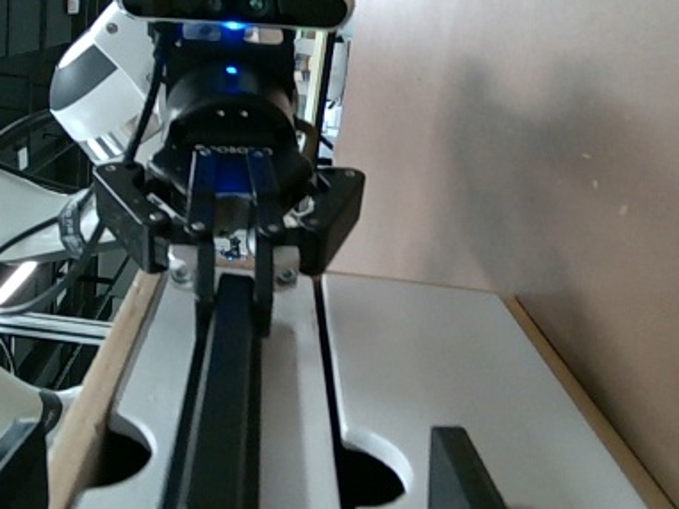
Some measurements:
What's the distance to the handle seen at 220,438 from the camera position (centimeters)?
17.7

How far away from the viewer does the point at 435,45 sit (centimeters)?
64.7

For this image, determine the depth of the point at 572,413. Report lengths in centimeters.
27.1

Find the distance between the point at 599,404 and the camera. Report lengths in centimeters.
30.2

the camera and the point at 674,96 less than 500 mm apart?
yes

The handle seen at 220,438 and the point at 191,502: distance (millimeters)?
24

